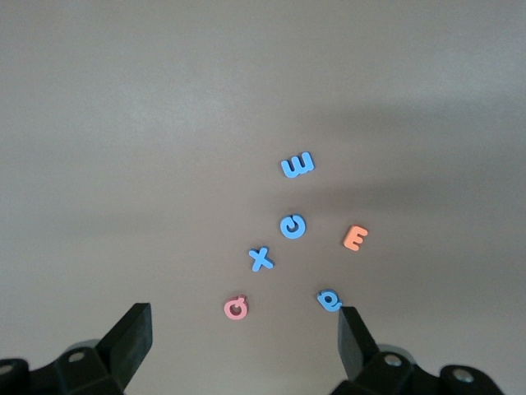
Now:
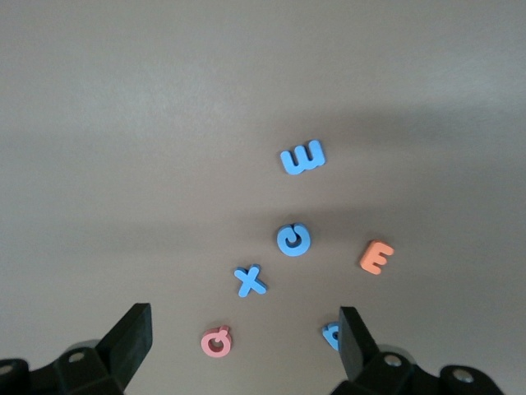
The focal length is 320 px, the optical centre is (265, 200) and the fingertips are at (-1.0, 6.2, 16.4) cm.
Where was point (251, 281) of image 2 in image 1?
[262, 259]
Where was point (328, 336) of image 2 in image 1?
[321, 300]
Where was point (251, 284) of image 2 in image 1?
[261, 261]
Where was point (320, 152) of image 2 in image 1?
[310, 161]
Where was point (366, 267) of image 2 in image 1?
[347, 245]
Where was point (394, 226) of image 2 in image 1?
[368, 214]
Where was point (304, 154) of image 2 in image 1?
[298, 162]
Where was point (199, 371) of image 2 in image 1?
[223, 331]
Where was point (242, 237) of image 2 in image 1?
[253, 225]
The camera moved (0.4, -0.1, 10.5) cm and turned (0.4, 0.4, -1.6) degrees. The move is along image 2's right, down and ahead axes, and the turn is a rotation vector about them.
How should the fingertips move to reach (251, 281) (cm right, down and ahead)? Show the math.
In image 1: (262, 259)
Lens distortion: small
Without the rotation = (262, 259) rotated by (-0.4, -0.4, 1.6) degrees = (258, 261)
Disparity in y = 261 - 281 = -20 px
Pixels from centre = 261 - 200 = 61 px
Depth = (focal length * move down - pixels from centre * move ahead) / disparity = (320 * (-0.1) - 61 * 10.5) / (-20) = (-32 - 640.5) / (-20) = -672.5 / (-20) = 33.6 cm
Right of the camera = (x - centre x) * depth / focal length = (251 - 265) * 33.6 / 320 = -1.5 cm
Down from the camera = (y - centre y) * depth / focal length = (281 - 200) * 33.6 / 320 = 8.5 cm
From the fingertips = (right, down, depth) - fingertips = (-1.5, 8.5, 33.6) - (-1.0, 6.2, 16.4) = (-0.5, 2.3, 17.2) cm
If I closed now, would that point be between the fingertips? no
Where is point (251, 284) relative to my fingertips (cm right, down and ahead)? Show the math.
In image 1: (261, 261)
Lens distortion: small
Without the rotation = (261, 261) rotated by (-0.4, -0.4, 1.6) degrees = (257, 263)
Disparity in y = 263 - 284 = -21 px
Pixels from centre = 263 - 200 = 63 px
Depth = (focal length * move down - pixels from centre * move ahead) / disparity = (320 * (-0.1) - 63 * 10.5) / (-21) = (-32 - 661.5) / (-21) = -693.5 / (-21) = 33.0 cm
Right of the camera = (x - centre x) * depth / focal length = (251 - 265) * 33.0 / 320 = -1.4 cm
Down from the camera = (y - centre y) * depth / focal length = (284 - 200) * 33.0 / 320 = 8.7 cm
From the fingertips = (right, down, depth) - fingertips = (-1.4, 8.7, 33.0) - (-1.0, 6.2, 16.4) = (-0.4, 2.5, 16.6) cm
If I closed now, would that point be between the fingertips? no
